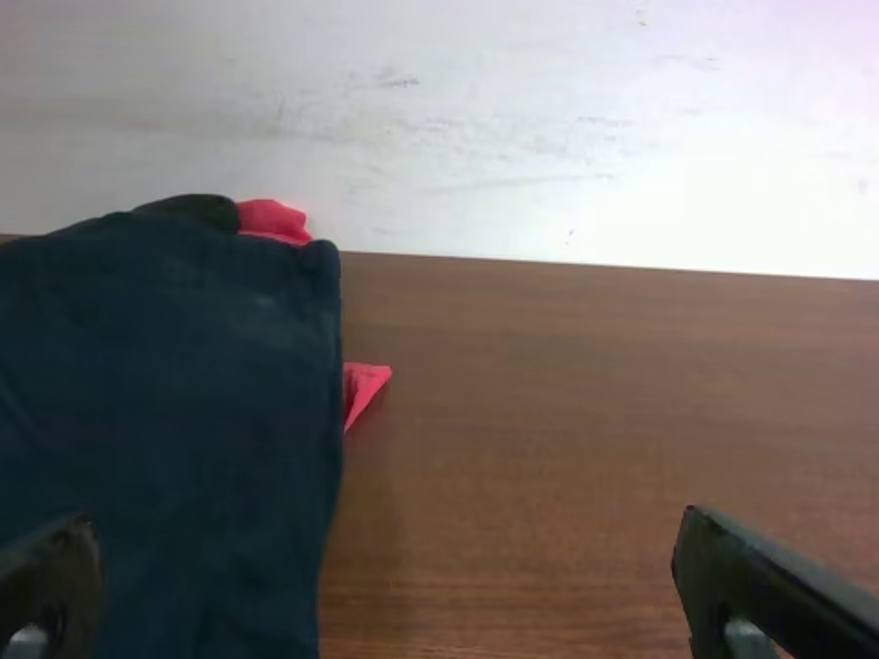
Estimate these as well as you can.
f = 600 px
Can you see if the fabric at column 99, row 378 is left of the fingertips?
yep
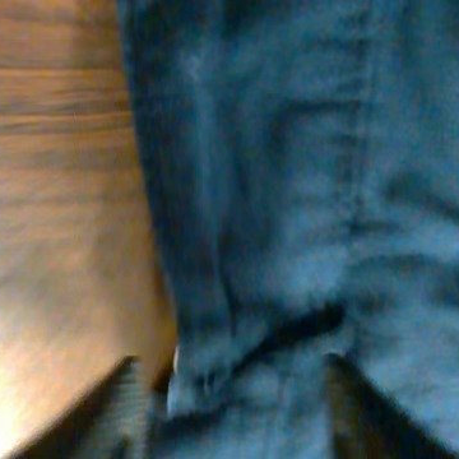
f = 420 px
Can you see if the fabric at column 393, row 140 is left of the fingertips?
nope
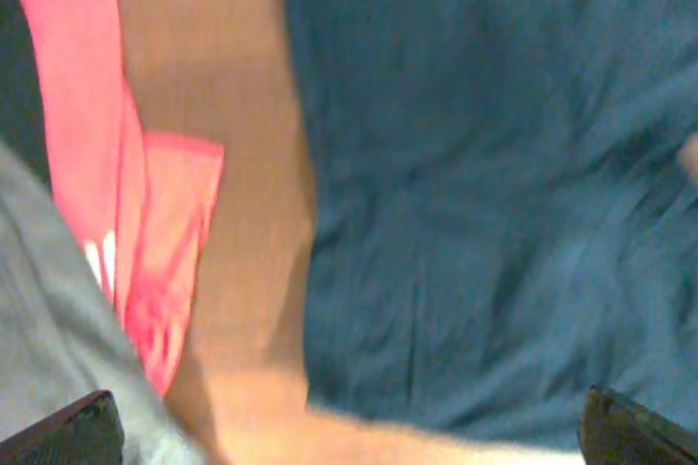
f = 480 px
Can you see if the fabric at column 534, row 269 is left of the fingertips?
nope
